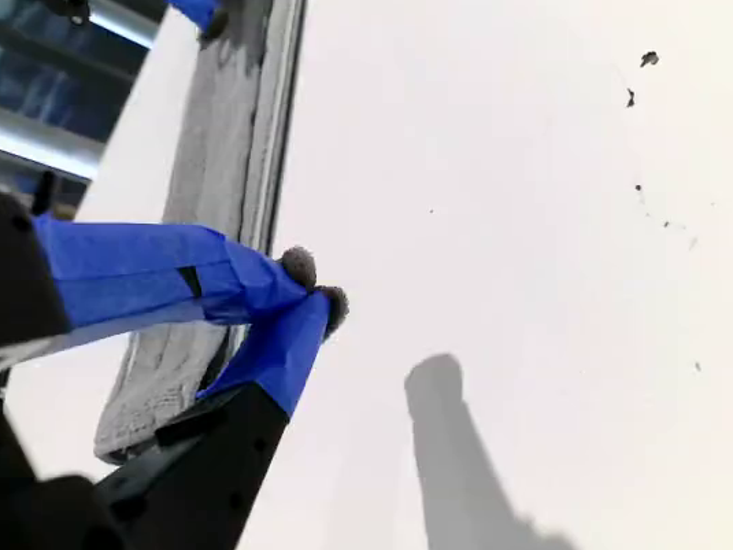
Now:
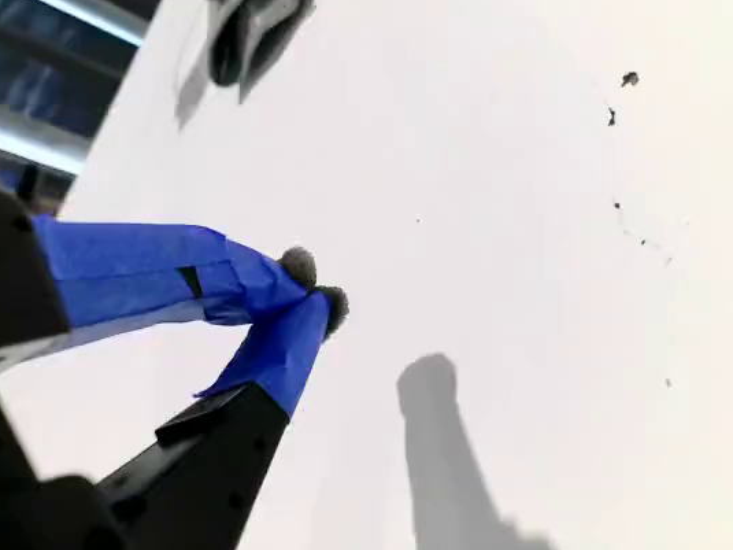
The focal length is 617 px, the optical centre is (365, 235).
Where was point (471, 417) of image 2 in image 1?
[485, 413]
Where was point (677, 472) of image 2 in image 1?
[704, 469]
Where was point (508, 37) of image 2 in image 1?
[520, 20]
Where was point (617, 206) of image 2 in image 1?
[638, 188]
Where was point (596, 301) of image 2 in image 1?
[615, 289]
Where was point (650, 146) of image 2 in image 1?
[670, 126]
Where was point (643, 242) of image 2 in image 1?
[666, 224]
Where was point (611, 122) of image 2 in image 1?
[630, 103]
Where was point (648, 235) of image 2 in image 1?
[671, 217]
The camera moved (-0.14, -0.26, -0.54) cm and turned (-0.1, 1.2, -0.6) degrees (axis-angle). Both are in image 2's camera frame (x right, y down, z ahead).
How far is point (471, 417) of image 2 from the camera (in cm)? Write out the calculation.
Same point in image 1: (485, 413)
Lens distortion: small
Without the rotation = (485, 413) rotated by (0.1, -1.2, 0.6) degrees = (470, 412)
Parallax in y = 412 − 417 = -5 px, too small to triangulate
Estimated depth ≈ 14.7 cm
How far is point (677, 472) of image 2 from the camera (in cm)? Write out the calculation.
Same point in image 1: (704, 469)
Lens distortion: small
Without the rotation = (704, 469) rotated by (0.1, -1.2, 0.6) degrees = (685, 469)
Parallax in x = 685 − 677 = 8 px, too small to triangulate
Estimated depth ≈ 10.8 cm
